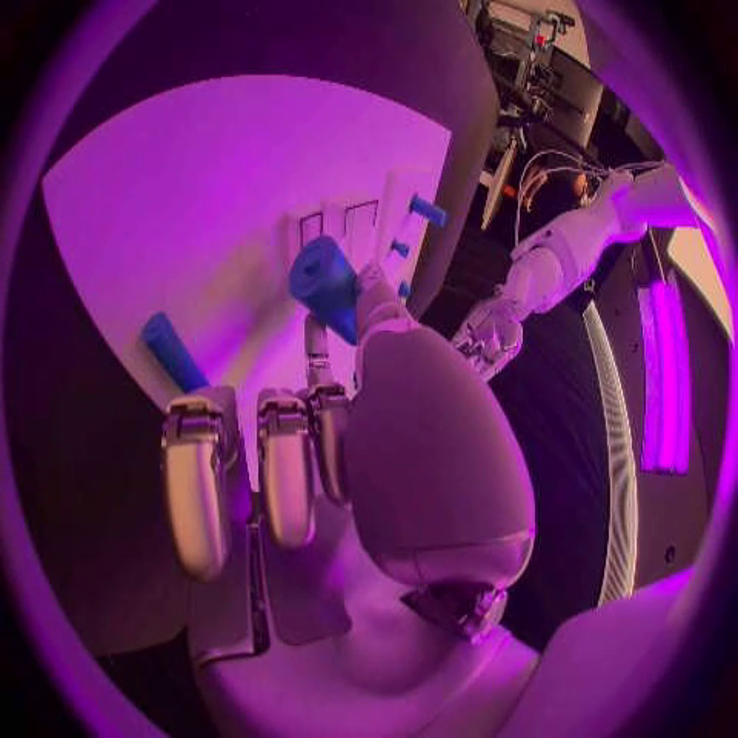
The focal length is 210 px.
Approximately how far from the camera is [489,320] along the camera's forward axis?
0.32 meters

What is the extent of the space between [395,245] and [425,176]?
0.309ft

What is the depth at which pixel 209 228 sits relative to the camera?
0.253 ft

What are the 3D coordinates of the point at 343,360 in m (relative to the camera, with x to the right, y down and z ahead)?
(-0.029, -0.010, 0.297)

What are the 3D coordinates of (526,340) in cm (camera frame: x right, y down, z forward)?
(120.7, -17.0, 124.3)

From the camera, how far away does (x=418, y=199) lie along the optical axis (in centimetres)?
20.9

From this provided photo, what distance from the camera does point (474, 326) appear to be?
0.34 m

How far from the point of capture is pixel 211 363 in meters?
0.11

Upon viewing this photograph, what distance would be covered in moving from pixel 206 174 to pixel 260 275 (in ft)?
0.20

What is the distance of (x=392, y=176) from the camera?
6.72 inches

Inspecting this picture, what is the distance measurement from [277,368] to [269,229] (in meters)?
0.10

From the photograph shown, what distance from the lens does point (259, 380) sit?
0.535 ft

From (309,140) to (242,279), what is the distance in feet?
0.26

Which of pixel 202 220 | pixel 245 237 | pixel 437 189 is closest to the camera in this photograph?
pixel 202 220

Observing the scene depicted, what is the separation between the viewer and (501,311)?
1.017ft

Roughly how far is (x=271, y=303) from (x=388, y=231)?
0.487 ft

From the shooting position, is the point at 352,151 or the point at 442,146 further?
the point at 442,146

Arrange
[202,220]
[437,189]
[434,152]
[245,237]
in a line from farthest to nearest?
[437,189] → [434,152] → [245,237] → [202,220]

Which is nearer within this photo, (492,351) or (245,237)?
(245,237)

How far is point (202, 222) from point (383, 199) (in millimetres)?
165

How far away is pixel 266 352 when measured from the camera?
0.16 m

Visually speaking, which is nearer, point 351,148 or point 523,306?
point 351,148

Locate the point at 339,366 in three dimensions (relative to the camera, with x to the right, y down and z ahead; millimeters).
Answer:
(-35, -3, 291)
